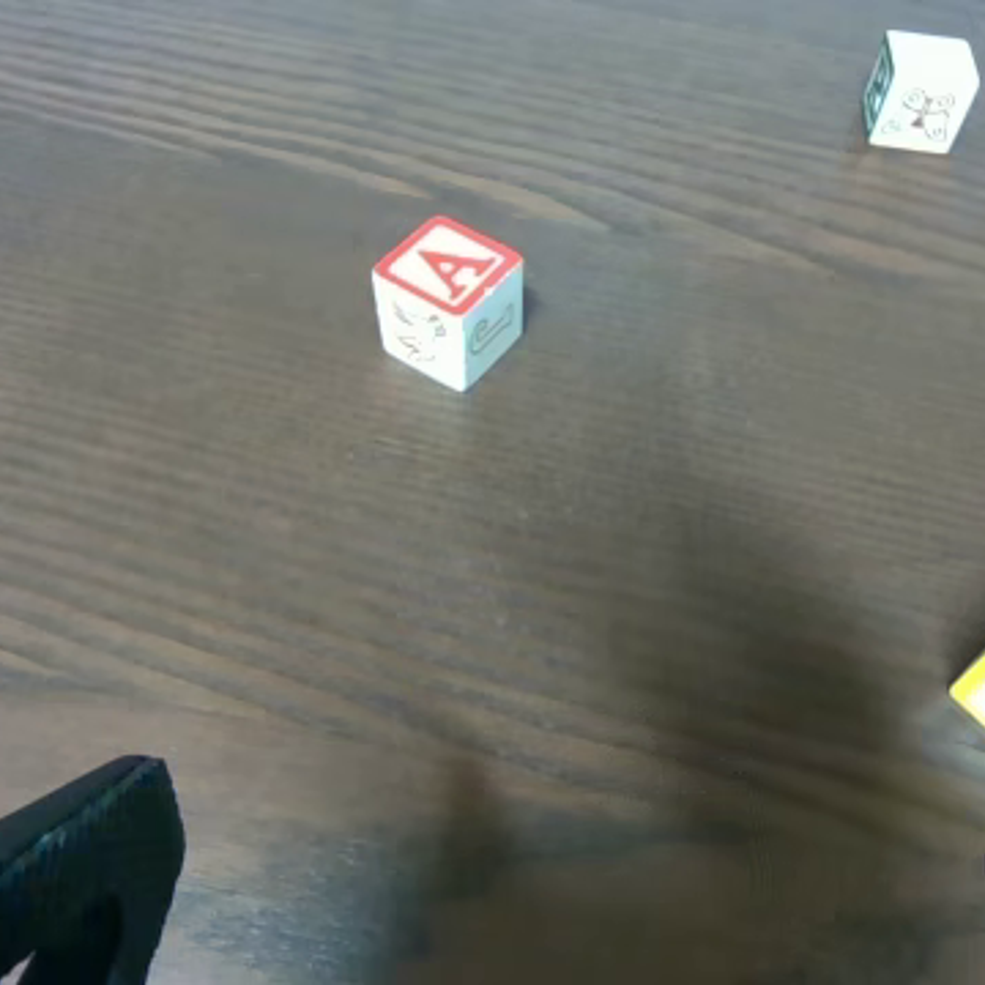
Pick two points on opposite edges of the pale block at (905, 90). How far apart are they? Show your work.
True size ≈ 3.6 cm
Edge pixels: (869, 85), (972, 100)
Size in the image = sqrt((972 - 869)^2 + (100 - 85)^2) = 104 px
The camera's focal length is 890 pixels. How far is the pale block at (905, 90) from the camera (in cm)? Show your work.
Depth = focal length * true size / size in the image = 890 * 3.6 / 104 = 30.8 cm
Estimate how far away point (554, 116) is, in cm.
32.5
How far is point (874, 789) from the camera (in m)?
0.197
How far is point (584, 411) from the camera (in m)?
0.249
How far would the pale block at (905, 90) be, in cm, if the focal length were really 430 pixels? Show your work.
Depth = focal length * true size / size in the image = 430 * 3.6 / 104 = 14.9 cm
